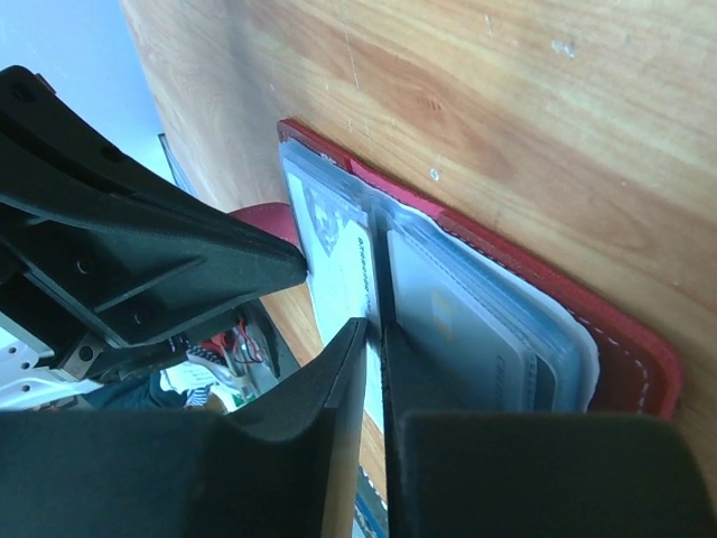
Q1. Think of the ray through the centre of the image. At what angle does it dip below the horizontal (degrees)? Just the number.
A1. 20

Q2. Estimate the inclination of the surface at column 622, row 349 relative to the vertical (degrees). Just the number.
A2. 83

